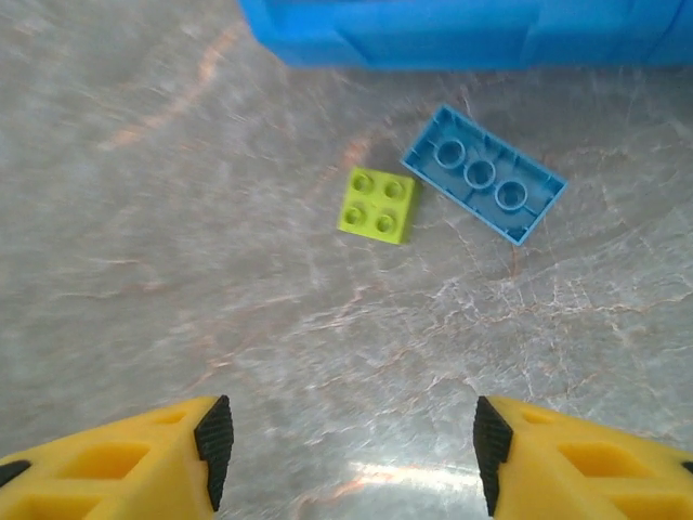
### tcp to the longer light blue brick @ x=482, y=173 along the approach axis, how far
About 11.3 cm along the axis.

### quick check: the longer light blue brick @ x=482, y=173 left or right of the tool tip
Right.

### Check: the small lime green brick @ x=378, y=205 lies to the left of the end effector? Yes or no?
No

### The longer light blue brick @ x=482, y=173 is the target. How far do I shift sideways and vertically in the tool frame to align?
Move 5.7 cm right and 2.4 cm up.

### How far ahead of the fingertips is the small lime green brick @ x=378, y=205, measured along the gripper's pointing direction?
12.2 cm forward.

